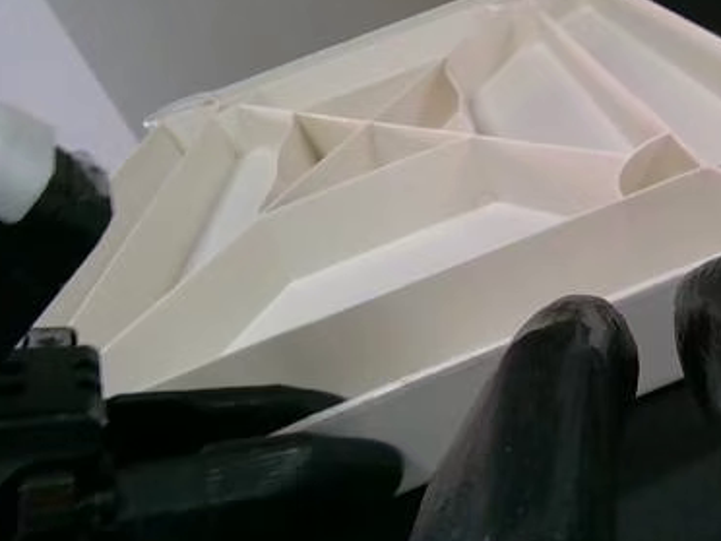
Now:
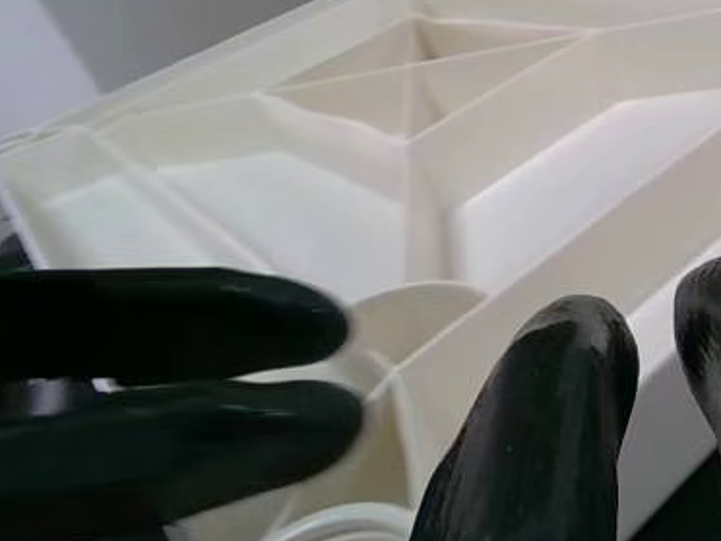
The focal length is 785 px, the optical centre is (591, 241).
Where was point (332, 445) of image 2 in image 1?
moved
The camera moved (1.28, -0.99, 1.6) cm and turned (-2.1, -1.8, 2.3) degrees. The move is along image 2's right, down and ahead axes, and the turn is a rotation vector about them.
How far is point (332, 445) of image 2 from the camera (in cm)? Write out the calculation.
Match in image 1: it moved, so can't triangulate
Depth by eye ≈ 12.3 cm
